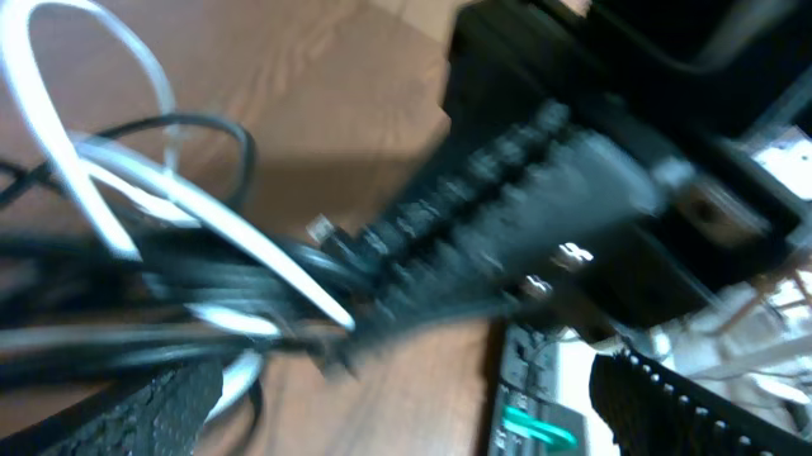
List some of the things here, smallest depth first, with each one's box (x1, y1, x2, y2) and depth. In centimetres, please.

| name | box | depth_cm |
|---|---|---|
| black cable | [228, 379, 265, 456] | 35.4 |
| black cable | [0, 113, 256, 210] | 37.9 |

